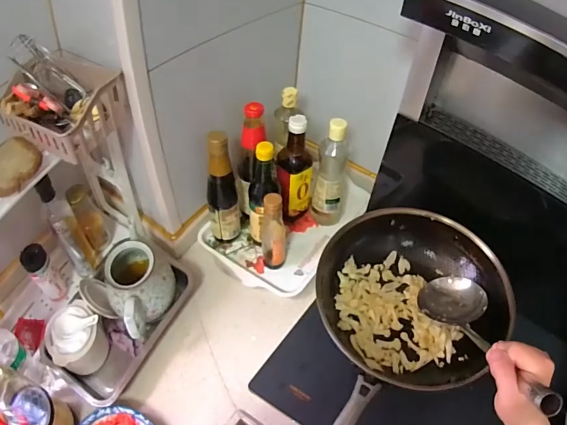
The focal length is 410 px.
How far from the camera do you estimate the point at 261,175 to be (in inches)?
28.43

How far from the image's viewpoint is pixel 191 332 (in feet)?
2.31

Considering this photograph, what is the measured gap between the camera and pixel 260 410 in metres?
0.61

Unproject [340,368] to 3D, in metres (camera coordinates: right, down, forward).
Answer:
(0.094, 0.269, 0.659)

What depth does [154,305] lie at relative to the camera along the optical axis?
0.66 metres

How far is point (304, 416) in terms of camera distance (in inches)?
23.78

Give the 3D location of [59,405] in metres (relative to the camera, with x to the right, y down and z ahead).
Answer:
(-0.389, 0.293, 0.539)

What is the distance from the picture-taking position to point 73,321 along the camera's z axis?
24.47 inches

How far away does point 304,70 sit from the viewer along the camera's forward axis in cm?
87.0

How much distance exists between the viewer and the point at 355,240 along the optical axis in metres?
0.68

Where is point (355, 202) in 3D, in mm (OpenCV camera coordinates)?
(162, -23, 903)

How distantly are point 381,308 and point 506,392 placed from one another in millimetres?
361

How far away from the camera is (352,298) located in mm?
657
